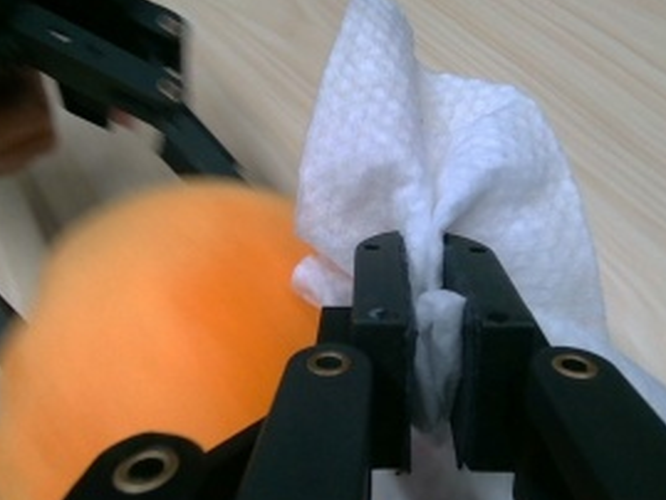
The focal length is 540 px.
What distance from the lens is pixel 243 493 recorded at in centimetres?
4.9

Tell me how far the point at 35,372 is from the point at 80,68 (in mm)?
86

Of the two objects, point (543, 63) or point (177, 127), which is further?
point (543, 63)

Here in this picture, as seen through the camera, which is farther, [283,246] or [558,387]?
[283,246]

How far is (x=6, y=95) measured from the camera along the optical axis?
181 mm

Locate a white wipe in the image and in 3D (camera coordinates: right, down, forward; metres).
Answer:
(449,174), at (0.025, -0.016, 0.112)

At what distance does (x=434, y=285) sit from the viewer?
9.6 centimetres

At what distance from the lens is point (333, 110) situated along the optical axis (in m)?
0.113

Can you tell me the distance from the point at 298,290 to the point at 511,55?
0.228 meters

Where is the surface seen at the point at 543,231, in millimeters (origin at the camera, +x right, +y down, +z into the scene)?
(50, -4, 125)

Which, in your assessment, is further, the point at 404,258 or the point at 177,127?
the point at 177,127

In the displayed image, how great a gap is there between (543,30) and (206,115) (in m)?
0.187

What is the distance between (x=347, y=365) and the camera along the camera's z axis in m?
0.068

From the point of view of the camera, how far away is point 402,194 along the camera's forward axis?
0.105 metres

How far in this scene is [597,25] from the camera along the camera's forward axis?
28.1cm

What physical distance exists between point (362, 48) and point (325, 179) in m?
0.033

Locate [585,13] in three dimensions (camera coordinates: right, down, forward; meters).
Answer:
(0.141, -0.132, 0.288)

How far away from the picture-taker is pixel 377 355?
7.2 cm
